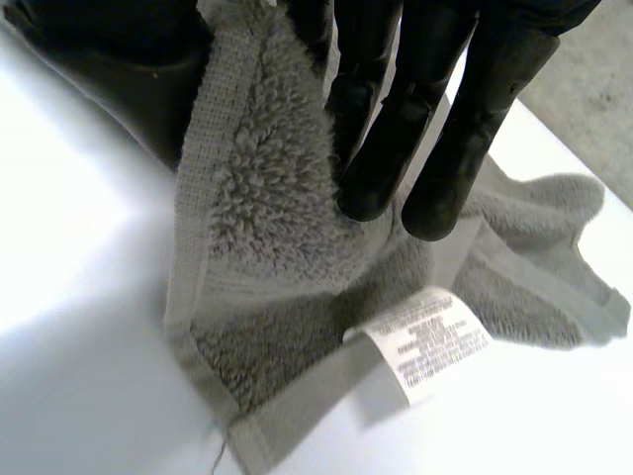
- Camera-to-spot at pixel <619, 102> range (inches)? Number only.
= 21
- camera to the spot at pixel <594, 148> longer than camera to the spot at pixel <626, 263>? Write 1 for yes and 0 for no.
= 1
- Who's closer to the camera, the spot at pixel <626, 128> or the spot at pixel <538, 176>?
= spot at pixel <538, 176>
- Quick one: how much further out is the spot at pixel <592, 104> than the spot at pixel <495, 157> (inches)? Number only.
= 6
- How far from the spot at pixel <594, 148> is the spot at pixel <626, 263> (inches)? Number only.
= 9
